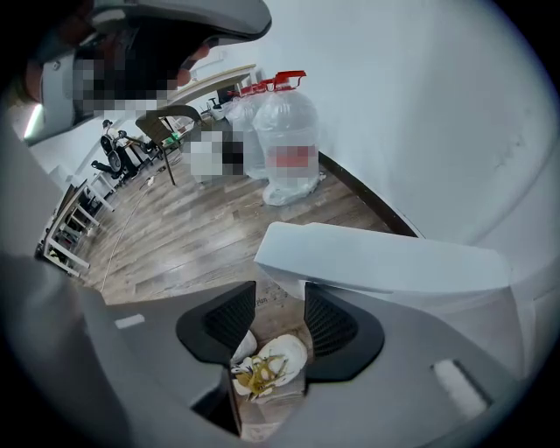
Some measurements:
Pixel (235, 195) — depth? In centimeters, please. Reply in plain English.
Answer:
Relative to the camera, pixel (235, 195) sits at a depth of 75.3 cm.
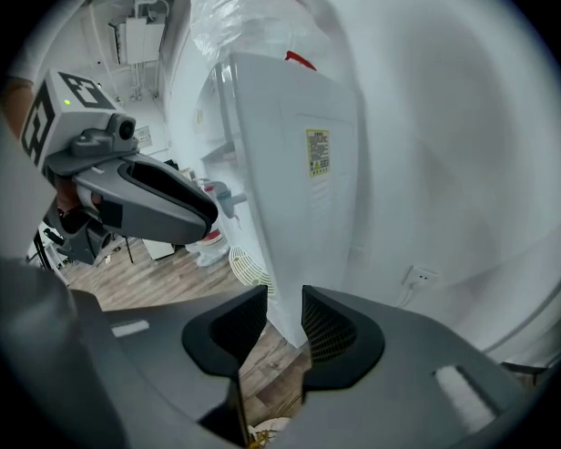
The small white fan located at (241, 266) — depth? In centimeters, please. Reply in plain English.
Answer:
Relative to the camera, the small white fan located at (241, 266) sits at a depth of 35.3 cm.
